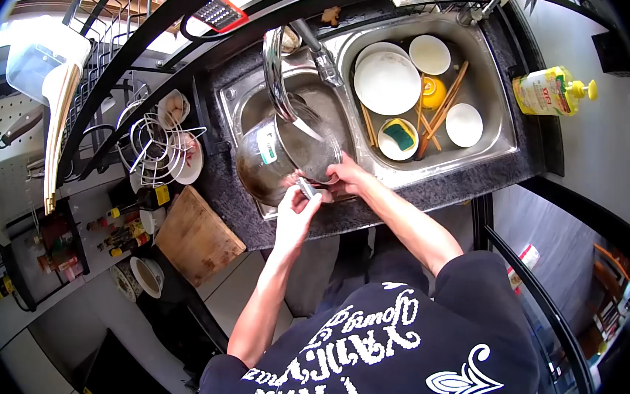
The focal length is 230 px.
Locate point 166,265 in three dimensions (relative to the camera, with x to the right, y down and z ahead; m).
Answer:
(-0.714, 0.334, 0.894)

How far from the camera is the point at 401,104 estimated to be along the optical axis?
601mm

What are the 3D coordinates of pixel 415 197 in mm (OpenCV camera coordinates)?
(258, 3, 543)

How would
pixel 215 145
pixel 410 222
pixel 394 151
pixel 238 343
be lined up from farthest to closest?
1. pixel 394 151
2. pixel 215 145
3. pixel 410 222
4. pixel 238 343

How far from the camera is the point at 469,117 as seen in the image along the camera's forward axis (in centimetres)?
54.4

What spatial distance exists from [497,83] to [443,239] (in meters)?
0.479

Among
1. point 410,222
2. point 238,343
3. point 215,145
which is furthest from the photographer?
point 215,145

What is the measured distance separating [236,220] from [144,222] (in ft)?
1.394

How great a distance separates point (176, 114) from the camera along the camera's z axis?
57.9 cm

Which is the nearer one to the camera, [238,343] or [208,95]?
[238,343]

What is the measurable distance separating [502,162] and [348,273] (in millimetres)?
551

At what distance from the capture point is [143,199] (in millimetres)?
641

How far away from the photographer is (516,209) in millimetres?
1159

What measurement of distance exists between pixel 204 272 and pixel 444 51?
1.136 meters

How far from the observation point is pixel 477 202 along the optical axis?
1216 mm

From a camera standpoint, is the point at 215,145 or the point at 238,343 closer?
the point at 238,343

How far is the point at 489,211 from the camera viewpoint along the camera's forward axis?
1216 millimetres

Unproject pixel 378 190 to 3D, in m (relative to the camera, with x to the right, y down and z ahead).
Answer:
(0.129, -0.014, 0.453)

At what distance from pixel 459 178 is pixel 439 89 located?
28.2cm

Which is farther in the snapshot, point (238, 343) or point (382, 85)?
point (382, 85)

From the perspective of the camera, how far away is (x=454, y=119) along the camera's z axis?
22.05 inches

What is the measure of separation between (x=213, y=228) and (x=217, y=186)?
0.133 meters

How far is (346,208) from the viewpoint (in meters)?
0.599
